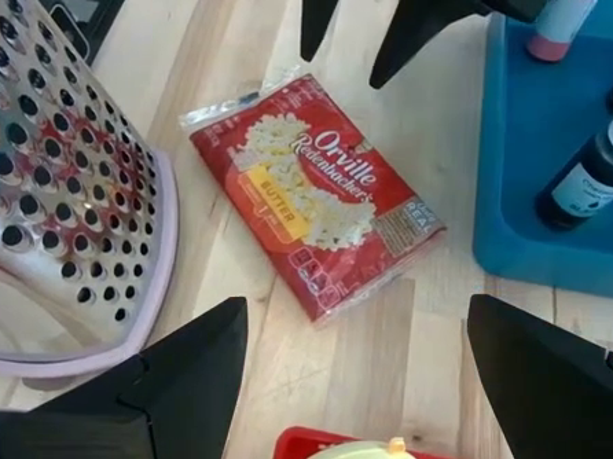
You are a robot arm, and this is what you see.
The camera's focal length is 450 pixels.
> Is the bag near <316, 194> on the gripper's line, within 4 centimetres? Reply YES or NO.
YES
